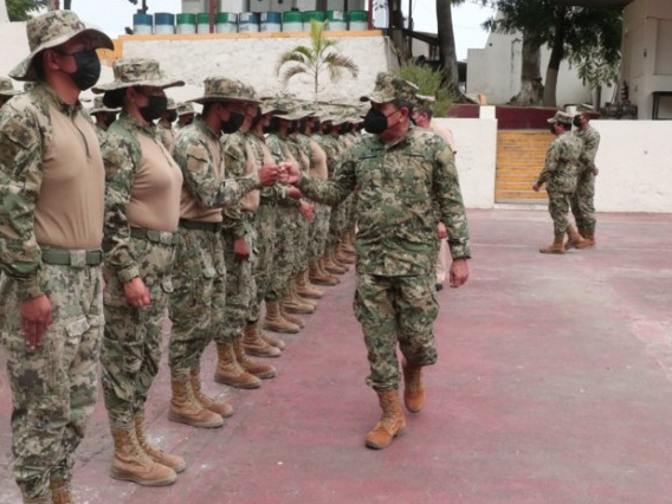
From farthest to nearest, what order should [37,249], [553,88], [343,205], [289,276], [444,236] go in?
[553,88]
[343,205]
[289,276]
[444,236]
[37,249]

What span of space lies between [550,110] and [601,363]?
17593 millimetres

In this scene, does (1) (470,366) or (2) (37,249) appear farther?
(1) (470,366)

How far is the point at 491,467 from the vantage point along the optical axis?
4.09 metres

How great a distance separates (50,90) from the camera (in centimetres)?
292

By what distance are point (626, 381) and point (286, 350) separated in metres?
2.43

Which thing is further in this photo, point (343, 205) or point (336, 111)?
point (336, 111)

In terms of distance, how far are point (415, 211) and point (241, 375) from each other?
1684mm

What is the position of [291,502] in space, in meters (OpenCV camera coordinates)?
(-0.20, 1.14, 3.65)

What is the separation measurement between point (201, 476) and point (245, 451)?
37cm

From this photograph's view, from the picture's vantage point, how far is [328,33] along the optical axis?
19685 millimetres

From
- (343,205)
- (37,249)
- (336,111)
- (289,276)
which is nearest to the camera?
(37,249)

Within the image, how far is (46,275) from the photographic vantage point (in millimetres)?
2851

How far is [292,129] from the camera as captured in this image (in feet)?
25.6

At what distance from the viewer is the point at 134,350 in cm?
375

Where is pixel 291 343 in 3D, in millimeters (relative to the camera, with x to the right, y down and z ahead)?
(-357, 734, 6423)

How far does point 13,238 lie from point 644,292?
275 inches

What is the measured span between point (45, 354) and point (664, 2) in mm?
21249

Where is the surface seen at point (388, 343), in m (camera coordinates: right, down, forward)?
(0.29, 0.51, 4.47)

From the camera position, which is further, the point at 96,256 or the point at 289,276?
the point at 289,276

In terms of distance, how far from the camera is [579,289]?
8.44 meters

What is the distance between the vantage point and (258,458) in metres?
4.13

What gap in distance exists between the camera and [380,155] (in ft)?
14.8
